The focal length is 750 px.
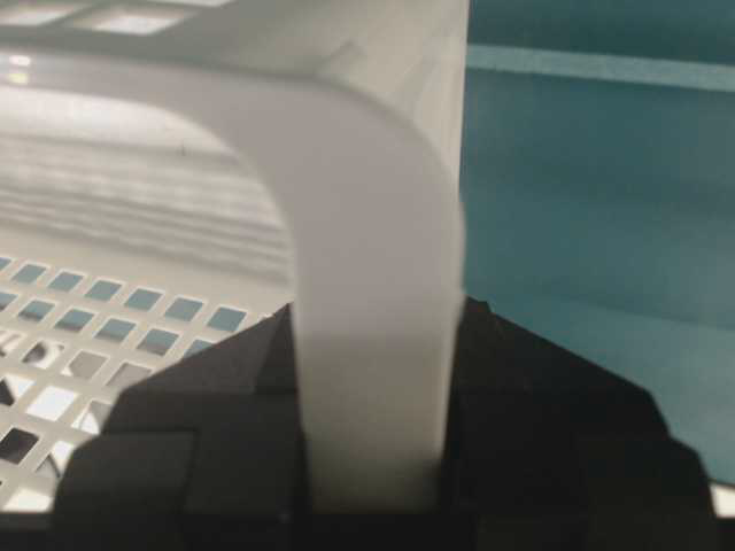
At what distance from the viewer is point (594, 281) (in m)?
0.44

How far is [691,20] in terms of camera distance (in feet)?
1.09

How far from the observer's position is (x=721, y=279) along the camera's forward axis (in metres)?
0.41

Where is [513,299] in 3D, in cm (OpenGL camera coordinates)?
(9.4, -0.8, -46.6)

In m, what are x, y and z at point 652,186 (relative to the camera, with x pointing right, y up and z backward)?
(0.151, 0.052, -0.389)

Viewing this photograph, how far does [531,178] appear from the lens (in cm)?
41.1

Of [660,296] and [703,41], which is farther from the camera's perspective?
[660,296]

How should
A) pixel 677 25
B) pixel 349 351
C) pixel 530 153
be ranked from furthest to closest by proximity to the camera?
pixel 530 153, pixel 677 25, pixel 349 351

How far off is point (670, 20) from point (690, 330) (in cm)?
18.2

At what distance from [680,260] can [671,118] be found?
84 mm

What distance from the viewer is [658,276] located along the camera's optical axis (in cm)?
41.9

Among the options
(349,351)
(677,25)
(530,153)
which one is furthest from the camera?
(530,153)

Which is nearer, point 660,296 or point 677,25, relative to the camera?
point 677,25

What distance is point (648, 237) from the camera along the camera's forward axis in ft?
1.34

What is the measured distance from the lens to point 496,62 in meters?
0.38

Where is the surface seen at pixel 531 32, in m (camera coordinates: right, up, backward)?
(0.082, 0.123, -0.362)

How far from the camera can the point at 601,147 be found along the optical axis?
1.266ft

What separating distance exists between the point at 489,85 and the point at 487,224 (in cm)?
8.6

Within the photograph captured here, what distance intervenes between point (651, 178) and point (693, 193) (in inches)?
0.86

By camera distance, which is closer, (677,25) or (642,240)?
(677,25)

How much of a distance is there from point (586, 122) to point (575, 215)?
2.21 inches

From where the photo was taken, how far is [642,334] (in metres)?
0.45

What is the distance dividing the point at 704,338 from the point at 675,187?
101 mm
